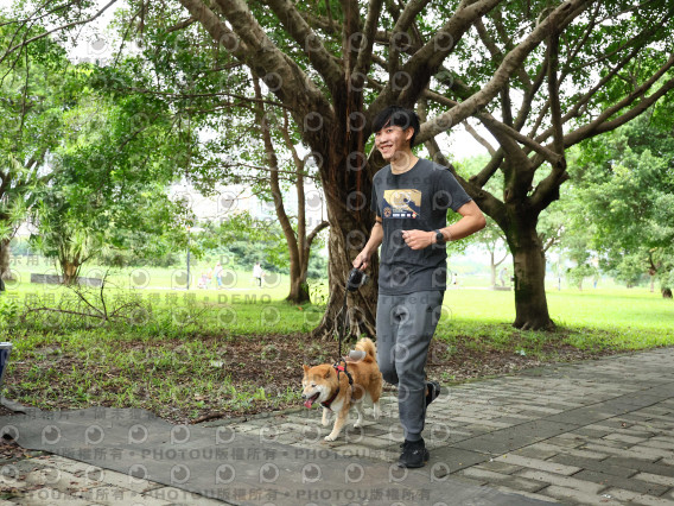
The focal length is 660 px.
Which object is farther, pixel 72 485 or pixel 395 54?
pixel 395 54

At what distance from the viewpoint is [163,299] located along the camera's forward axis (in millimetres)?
19346

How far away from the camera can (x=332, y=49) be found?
1389 centimetres

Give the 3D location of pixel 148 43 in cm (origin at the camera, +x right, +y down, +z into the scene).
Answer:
(-300, -335, 1044)

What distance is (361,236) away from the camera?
10.4 metres

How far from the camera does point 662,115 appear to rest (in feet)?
56.8

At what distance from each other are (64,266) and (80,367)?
66.7ft

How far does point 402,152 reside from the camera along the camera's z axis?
4558mm

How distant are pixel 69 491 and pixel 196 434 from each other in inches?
59.2

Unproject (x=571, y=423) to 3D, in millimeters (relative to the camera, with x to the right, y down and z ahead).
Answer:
(2035, 1479, 5757)

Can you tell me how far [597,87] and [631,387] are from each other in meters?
8.60

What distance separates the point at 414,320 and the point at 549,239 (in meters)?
51.0

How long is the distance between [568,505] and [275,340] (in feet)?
27.6

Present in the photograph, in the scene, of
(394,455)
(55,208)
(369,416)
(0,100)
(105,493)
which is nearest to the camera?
(105,493)

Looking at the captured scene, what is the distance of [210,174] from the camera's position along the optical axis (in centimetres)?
1945

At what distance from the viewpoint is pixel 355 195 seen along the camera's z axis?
10.2 meters

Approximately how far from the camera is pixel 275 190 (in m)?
20.8

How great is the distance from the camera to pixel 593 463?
14.6 ft

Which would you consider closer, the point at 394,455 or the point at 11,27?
the point at 394,455

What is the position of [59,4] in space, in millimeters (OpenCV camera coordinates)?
(-4798, -4305, 11281)

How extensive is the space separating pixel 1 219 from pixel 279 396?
2817 centimetres

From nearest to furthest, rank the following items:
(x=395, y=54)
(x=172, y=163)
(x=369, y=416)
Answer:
(x=369, y=416)
(x=395, y=54)
(x=172, y=163)

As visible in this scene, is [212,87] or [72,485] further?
[212,87]
